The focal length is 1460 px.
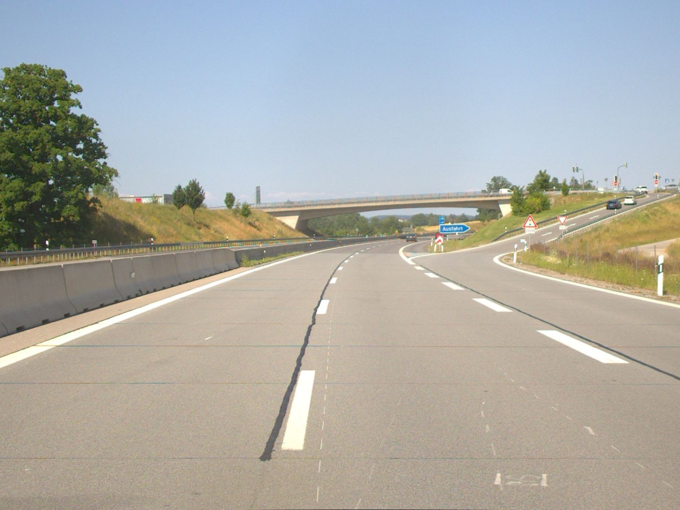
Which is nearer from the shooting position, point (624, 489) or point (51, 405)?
point (624, 489)

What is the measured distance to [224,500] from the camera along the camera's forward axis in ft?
27.6

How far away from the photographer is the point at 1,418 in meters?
11.9

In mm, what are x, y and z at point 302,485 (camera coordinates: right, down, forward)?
(-226, 1389, 8829)

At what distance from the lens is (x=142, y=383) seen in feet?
48.2

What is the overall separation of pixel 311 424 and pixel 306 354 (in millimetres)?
6575

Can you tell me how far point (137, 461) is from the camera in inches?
383

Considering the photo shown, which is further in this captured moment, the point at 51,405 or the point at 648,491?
the point at 51,405

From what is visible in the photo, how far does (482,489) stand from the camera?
8.71 meters

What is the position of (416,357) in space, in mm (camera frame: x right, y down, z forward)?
(945, 1253, 17904)

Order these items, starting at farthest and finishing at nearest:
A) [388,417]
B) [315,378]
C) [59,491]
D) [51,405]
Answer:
[315,378], [51,405], [388,417], [59,491]

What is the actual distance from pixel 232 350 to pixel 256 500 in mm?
10674

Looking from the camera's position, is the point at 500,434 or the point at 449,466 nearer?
the point at 449,466

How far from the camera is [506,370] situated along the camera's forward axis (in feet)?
53.7

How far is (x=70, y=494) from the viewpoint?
851 centimetres

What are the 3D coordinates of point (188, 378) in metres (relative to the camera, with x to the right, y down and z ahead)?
(-1.60, 1.29, 15.38)

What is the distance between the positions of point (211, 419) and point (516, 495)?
3.97 metres

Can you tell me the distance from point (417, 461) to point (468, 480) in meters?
0.95

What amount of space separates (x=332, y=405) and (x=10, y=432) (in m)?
2.97

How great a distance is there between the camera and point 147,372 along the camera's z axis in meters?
15.9

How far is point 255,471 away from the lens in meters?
9.34

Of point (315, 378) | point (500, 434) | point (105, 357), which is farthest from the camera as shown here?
point (105, 357)

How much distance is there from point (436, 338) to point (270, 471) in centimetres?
1198
